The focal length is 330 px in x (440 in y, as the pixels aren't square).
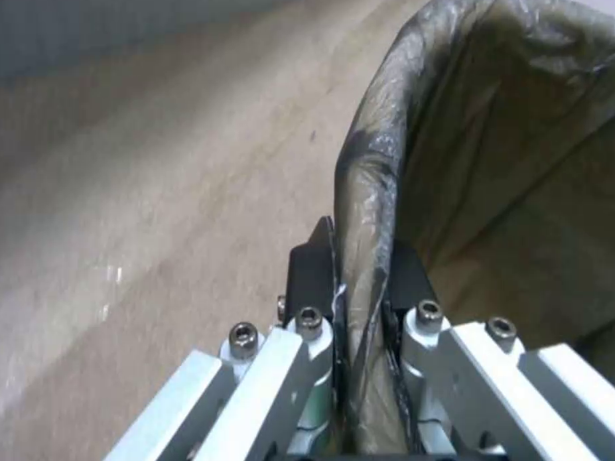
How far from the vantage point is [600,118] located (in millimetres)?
168

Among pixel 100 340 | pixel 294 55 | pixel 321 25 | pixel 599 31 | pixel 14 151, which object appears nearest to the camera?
pixel 599 31

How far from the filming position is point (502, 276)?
0.221m

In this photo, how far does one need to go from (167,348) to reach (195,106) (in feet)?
0.827

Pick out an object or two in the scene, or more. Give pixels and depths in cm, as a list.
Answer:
- liner bag (492, 145): 18.7 cm

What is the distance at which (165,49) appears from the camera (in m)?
0.465

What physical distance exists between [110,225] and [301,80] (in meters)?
0.340

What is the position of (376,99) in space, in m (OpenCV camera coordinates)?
(0.028, -0.039, 0.131)

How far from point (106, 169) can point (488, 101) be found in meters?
0.351

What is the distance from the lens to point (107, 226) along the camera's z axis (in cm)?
31.0

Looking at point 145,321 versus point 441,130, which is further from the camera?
point 145,321

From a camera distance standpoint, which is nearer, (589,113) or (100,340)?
(589,113)

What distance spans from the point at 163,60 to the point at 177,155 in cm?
14.3

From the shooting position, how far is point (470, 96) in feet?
0.566

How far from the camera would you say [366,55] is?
643mm

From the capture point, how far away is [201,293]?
308 mm

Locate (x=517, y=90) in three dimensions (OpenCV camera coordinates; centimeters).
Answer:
(11.0, -5.5, 17.1)

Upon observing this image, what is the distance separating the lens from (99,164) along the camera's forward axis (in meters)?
0.341
